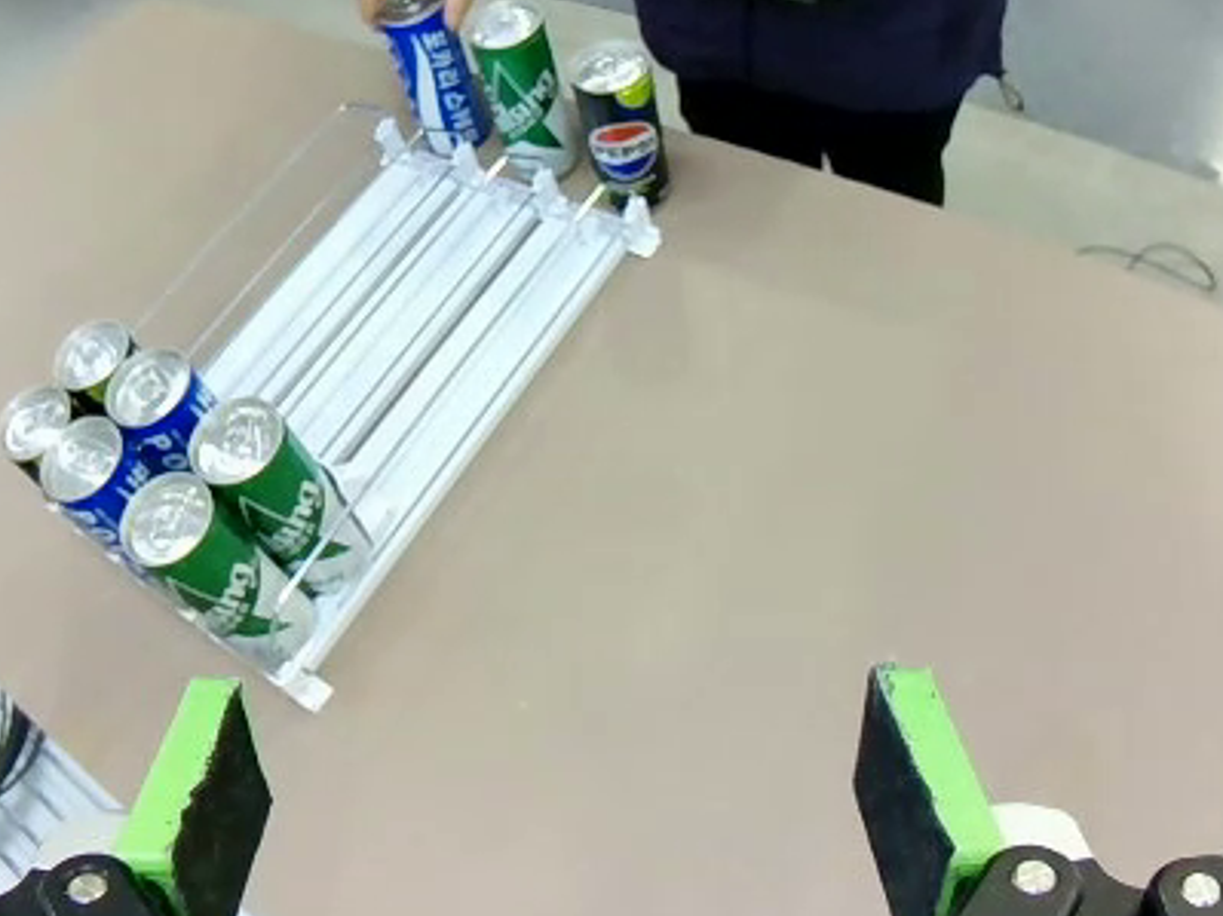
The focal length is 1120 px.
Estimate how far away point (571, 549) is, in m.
0.63
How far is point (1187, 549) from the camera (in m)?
0.55
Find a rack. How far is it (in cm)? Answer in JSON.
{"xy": [421, 280], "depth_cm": 76.5}
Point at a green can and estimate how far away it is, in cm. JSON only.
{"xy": [510, 35], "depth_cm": 70.9}
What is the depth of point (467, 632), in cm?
60.8
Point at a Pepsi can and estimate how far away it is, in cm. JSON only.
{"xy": [614, 75], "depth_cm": 69.2}
